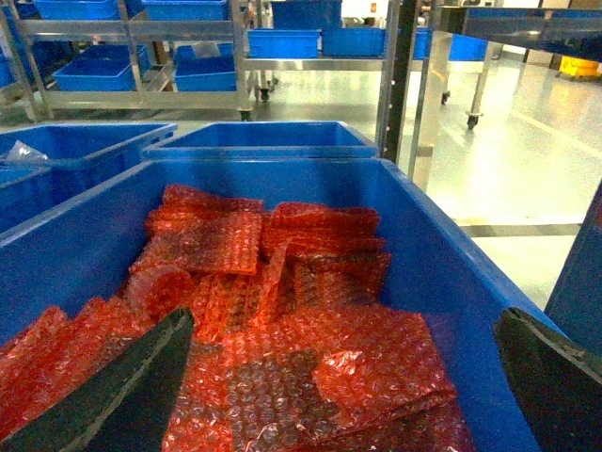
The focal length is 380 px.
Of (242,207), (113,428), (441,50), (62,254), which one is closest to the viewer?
(113,428)

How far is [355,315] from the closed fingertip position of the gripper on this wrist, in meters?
0.21

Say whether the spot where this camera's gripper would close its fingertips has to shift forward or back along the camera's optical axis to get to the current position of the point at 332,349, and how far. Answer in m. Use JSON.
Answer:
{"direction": "forward", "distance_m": 0.172}

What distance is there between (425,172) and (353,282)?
1.625 ft

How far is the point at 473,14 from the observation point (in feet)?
1.95

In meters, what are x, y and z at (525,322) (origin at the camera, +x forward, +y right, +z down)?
(0.092, 0.053, 0.022)

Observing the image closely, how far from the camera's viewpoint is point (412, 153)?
2.774ft

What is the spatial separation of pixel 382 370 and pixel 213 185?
0.38 meters

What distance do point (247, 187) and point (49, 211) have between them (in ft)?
0.89

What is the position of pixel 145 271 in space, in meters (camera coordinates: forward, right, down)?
(0.380, -0.164, 0.039)

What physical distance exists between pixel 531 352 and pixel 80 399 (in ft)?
0.31

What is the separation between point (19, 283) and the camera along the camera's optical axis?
27.4 cm

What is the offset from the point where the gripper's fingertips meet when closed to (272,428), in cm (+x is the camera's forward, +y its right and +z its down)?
(12.1, -3.0, 9.3)

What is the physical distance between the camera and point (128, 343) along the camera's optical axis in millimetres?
292

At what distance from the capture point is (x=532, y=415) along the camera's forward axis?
87mm

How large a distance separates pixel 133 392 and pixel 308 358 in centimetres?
20.9

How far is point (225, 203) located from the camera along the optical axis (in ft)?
1.69

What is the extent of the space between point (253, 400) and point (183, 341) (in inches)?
6.60

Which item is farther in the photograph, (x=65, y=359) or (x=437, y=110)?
(x=437, y=110)

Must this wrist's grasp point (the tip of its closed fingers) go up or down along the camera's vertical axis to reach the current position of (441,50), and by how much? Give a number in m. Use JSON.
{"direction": "up", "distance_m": 0.371}

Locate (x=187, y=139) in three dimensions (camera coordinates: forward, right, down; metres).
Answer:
(0.736, -0.235, -0.182)

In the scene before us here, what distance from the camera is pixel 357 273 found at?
0.46 m

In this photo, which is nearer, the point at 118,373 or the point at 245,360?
the point at 118,373

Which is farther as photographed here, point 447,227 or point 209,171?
point 209,171

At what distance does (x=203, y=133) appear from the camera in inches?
33.38

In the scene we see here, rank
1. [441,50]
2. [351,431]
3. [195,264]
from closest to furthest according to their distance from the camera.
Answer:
[351,431] → [195,264] → [441,50]

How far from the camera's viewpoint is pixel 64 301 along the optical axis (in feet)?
1.06
